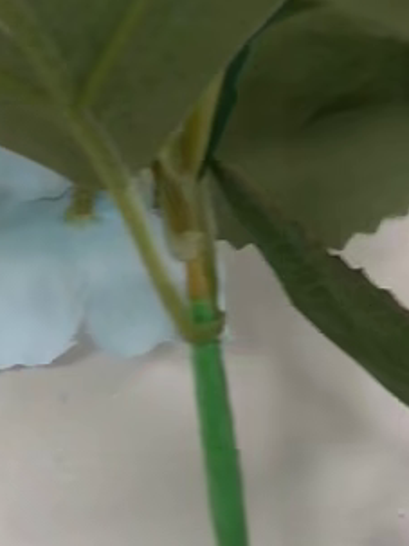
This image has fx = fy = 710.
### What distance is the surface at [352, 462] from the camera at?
Around 14.0 centimetres.

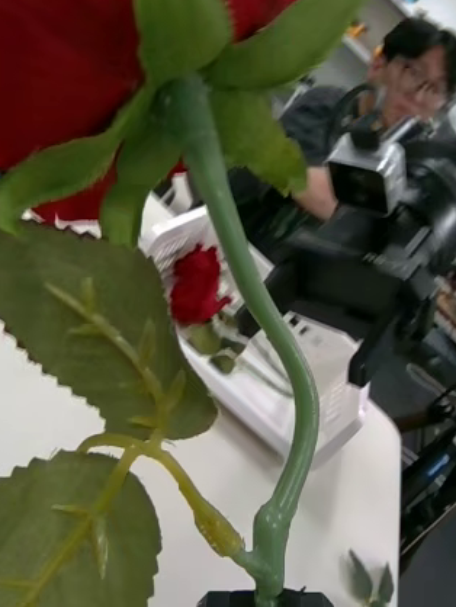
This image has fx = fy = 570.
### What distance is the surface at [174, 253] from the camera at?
Around 84.3 centimetres.

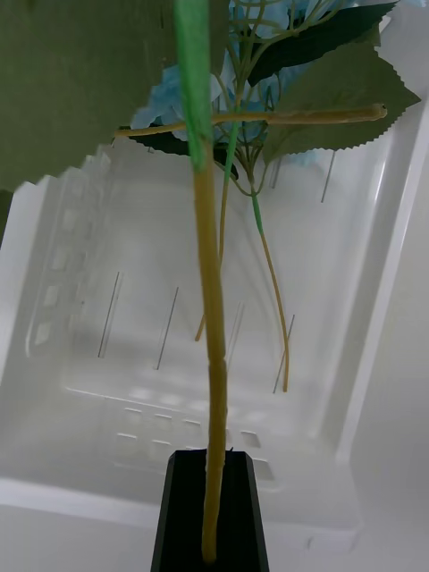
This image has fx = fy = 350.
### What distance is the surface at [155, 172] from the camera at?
Around 29.8 centimetres.

